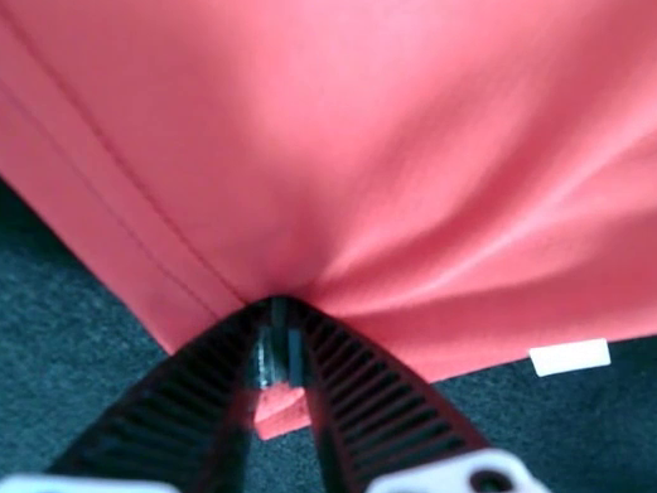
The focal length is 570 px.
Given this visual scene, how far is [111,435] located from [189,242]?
0.184 feet

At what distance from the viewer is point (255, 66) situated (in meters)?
0.110

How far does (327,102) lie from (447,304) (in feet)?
0.184

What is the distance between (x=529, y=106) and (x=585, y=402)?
8.4cm

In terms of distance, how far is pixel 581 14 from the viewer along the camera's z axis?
0.100 metres

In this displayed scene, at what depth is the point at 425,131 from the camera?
0.113 meters

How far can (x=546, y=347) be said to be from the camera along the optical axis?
5.40 inches

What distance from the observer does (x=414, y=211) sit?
0.121 meters

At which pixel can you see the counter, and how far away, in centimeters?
(22, 314), 15.3 centimeters

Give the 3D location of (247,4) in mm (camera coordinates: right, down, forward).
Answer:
(-15, -44, 103)

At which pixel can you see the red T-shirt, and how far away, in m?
(387, 124), 0.113 m

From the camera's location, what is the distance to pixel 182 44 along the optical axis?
0.355ft

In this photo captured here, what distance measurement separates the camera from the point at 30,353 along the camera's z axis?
16.3 centimetres

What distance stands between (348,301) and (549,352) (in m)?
0.050

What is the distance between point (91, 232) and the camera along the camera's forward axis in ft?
0.435

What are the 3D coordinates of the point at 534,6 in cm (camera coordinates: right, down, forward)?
(3.6, -4.2, 10.0)

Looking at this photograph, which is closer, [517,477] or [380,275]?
[517,477]

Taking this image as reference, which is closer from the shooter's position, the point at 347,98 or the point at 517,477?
the point at 517,477
